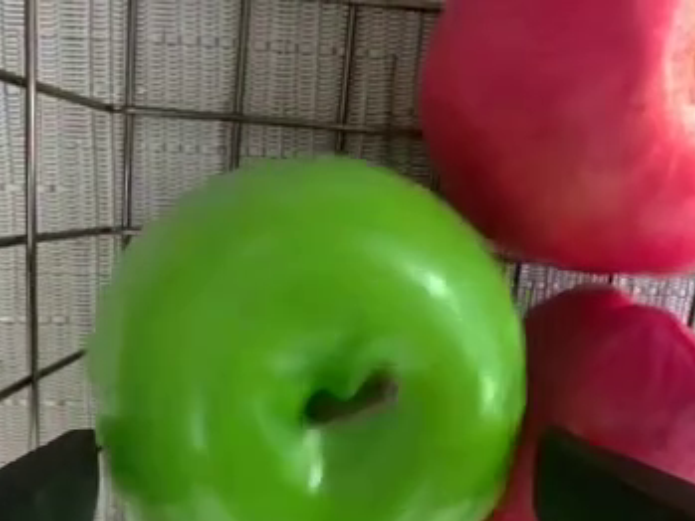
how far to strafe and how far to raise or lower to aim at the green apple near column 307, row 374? The horizontal and vertical correction to target the green apple near column 307, row 374 is 0.004 m left and 0.019 m up.
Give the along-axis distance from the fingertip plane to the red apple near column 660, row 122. The forward distance from the fingertips along the tool axis to the red apple near column 660, row 122 is 0.007 m.
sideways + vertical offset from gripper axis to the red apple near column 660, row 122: The sideways and vertical offset from the gripper's axis to the red apple near column 660, row 122 is 0.049 m right and 0.054 m up.
